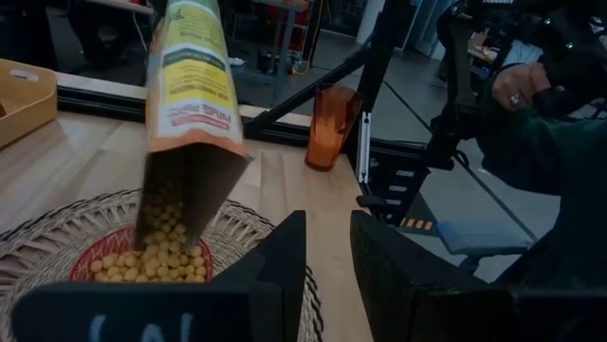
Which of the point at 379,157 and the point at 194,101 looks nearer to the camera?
the point at 194,101

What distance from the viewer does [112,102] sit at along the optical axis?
24.64 inches

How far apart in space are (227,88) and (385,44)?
1.518 feet

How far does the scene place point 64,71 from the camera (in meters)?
2.538

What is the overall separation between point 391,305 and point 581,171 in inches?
24.95

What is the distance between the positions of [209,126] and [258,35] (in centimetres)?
334.5

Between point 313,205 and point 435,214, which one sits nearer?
point 313,205

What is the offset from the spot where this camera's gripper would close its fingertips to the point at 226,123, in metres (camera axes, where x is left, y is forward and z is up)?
(0.059, 0.081, 0.050)

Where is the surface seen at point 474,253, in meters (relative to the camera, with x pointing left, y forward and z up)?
(-0.390, 0.704, -0.183)

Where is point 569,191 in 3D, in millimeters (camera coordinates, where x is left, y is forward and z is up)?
(-471, 542, -32)

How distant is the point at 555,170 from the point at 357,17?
17.357ft

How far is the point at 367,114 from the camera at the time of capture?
652mm

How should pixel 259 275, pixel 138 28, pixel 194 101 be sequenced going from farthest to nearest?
pixel 138 28 → pixel 194 101 → pixel 259 275

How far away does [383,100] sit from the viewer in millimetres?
3863

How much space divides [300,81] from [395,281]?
3.580 m

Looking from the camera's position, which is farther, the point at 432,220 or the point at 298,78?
the point at 298,78

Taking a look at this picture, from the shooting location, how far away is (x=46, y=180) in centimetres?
42.9

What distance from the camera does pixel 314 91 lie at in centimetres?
61.6

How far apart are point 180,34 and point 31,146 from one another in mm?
440

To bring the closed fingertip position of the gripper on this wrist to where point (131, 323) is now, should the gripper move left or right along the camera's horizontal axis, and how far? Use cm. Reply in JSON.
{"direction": "left", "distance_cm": 3.0}

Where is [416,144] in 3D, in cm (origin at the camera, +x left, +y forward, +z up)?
(-29.1, 80.2, 7.5)

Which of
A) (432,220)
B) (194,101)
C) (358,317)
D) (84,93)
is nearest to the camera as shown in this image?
(194,101)

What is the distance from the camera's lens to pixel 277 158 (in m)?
0.627

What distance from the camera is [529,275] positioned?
64.3cm

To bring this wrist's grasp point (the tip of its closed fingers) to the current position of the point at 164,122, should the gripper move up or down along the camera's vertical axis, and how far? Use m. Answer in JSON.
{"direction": "up", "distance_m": 0.049}

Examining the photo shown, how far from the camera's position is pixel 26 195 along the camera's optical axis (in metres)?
0.400

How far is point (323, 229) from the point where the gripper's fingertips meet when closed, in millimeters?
377
